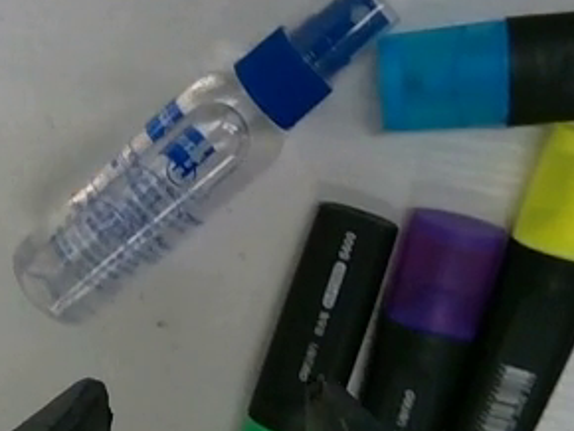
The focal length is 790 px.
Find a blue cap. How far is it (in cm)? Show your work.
Location: (442, 78)
Endpoints: (378, 82), (508, 72)
Size in pixels = √((508 − 378)² + (82 − 72)²) = 130 px
Actual size ≈ 3.2 cm
Depth = focal length × actual size ÷ size in pixels = 790 × 3.2 ÷ 130 = 19.4 cm
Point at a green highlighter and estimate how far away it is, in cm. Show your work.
Location: (341, 267)
Endpoints: (270, 346), (348, 373)
Size in pixels = √((348 − 270)² + (373 − 346)²) = 83 px
Actual size ≈ 2.5 cm
Depth = focal length × actual size ÷ size in pixels = 790 × 2.5 ÷ 83 = 23.8 cm
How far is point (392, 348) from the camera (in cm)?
22.8
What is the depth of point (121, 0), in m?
0.224
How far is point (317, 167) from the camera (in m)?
0.227
